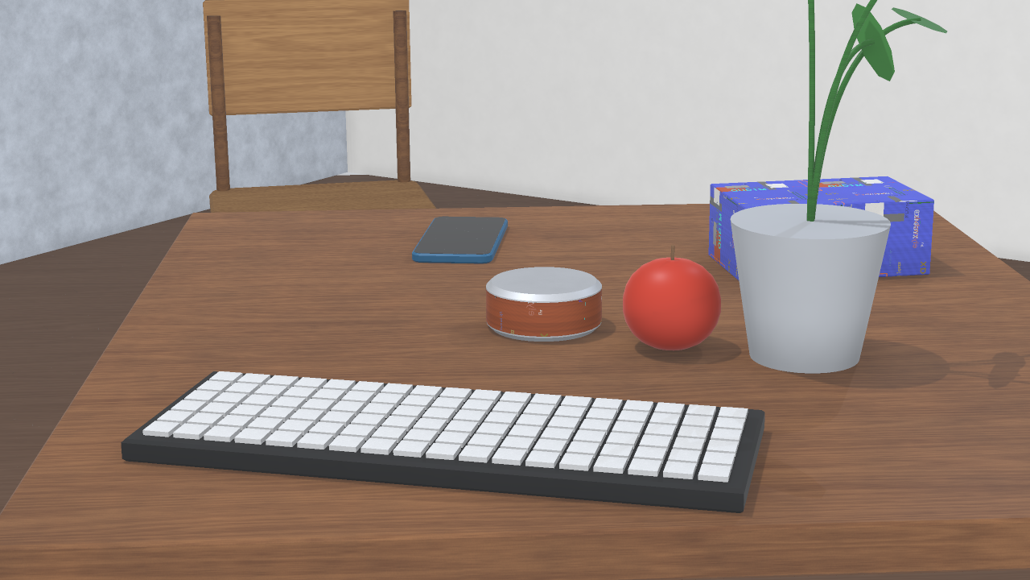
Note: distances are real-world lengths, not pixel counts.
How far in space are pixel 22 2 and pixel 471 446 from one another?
4.014 m

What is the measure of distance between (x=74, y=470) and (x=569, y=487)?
28.6 cm

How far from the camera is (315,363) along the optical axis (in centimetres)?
111.6

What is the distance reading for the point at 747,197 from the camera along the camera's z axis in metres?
1.324

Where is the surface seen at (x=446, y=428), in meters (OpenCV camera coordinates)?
(-0.040, 0.080, 0.943)

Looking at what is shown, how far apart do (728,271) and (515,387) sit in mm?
338

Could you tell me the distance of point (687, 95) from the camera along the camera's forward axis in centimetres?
507.1

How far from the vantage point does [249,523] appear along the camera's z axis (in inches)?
33.67

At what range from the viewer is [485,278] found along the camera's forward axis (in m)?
1.330

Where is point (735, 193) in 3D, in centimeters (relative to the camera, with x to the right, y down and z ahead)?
(18.2, -7.9, 134.0)

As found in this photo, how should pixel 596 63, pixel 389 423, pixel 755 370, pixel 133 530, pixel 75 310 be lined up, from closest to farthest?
pixel 133 530, pixel 389 423, pixel 755 370, pixel 75 310, pixel 596 63

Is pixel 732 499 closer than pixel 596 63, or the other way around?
pixel 732 499

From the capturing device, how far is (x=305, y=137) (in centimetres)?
568.3

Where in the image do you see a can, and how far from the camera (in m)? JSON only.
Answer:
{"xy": [544, 304], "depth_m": 1.149}

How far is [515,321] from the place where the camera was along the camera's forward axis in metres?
1.158

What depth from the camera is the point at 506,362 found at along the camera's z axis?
3.656ft

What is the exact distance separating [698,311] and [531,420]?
0.663 feet

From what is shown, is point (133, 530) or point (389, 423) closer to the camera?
point (133, 530)
